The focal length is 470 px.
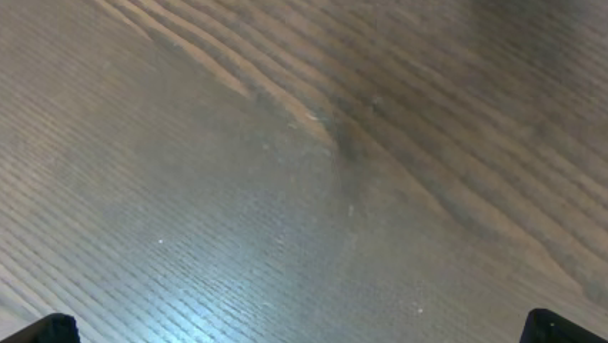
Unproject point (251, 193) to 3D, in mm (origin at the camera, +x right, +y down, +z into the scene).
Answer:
(-31, 13, 279)

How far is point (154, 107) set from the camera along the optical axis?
0.285m

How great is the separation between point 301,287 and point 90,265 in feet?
0.427

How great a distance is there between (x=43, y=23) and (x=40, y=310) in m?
0.182

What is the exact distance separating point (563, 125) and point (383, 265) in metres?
0.133

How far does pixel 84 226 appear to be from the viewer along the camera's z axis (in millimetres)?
281

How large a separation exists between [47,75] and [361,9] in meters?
0.203

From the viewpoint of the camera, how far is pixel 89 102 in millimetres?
287

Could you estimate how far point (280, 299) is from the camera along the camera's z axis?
0.273 meters

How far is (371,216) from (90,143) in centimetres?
17.9

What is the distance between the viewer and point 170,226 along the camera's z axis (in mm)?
279

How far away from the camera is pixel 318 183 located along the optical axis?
27.7 centimetres

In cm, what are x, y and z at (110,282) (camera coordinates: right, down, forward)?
(-11.8, 6.8, 27.8)

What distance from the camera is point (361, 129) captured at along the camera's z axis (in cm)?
27.9

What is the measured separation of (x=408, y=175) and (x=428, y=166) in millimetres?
13

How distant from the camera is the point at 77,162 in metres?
0.285

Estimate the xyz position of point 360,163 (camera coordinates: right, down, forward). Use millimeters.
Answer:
(33, -5, 277)

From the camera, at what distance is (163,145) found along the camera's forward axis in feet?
0.929
